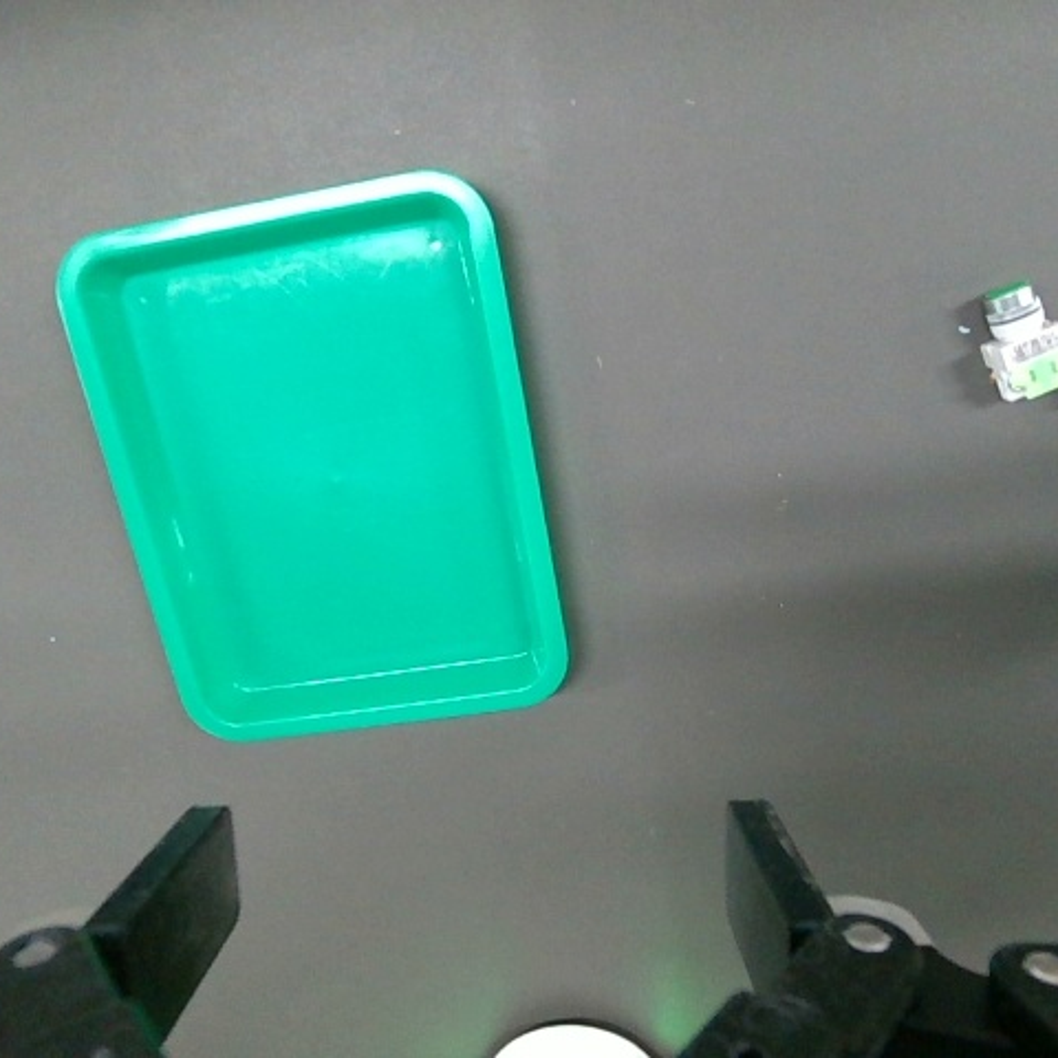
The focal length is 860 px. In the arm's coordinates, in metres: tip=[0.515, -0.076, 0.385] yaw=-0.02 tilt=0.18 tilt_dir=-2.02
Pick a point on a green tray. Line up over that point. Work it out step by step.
Green tray: pixel (298, 362)
Where the gripper would land: (568, 479)
Error right in the image ~ -0.169 m
Error up in the image ~ 0.076 m
Image right, in the arm's axes = (cos(yaw), sin(yaw)) = (cos(-0.02), sin(-0.02)) = (1.000, -0.020)
Image up, in the arm's axes = (-sin(yaw), cos(yaw)) = (0.020, 1.000)
Move = error right * image right + error up * image up = -0.169 * (1.000, -0.020) + 0.076 * (0.020, 1.000) = (-0.167, 0.079) m
Target = tip + move = (0.515, -0.076) + (-0.167, 0.079) = (0.348, 0.003) m
Length of the move = sqrt((-0.167)**2 + 0.079**2) = 0.185 m
Lined up already (within 0.02 m)? 0.185 >= 0.02, so no
